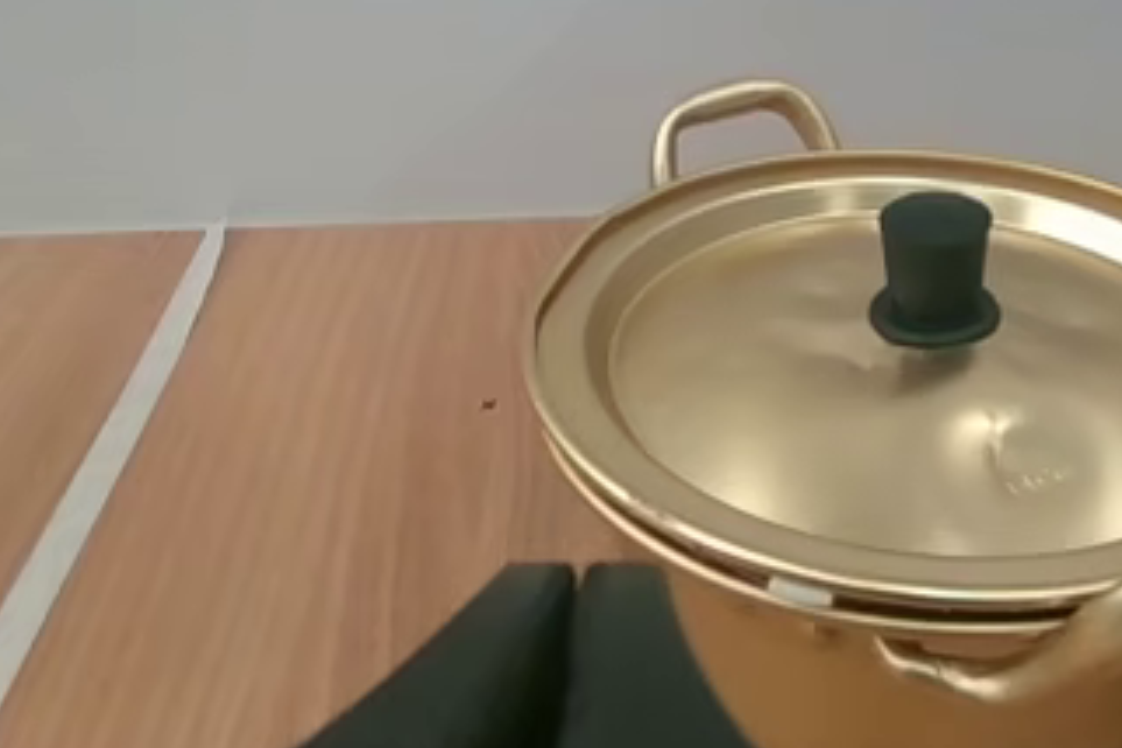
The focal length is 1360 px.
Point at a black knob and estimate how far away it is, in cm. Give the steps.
Location: (938, 270)
Endpoints: (935, 190), (935, 351)
Size in the image = 351 − 190 = 161 px
Actual size ≈ 3.4 cm
Depth = focal length × actual size / size in the image = 1360 × 3.4 / 161 = 28.7 cm
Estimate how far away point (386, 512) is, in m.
0.356
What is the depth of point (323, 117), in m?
0.475
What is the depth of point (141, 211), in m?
0.490
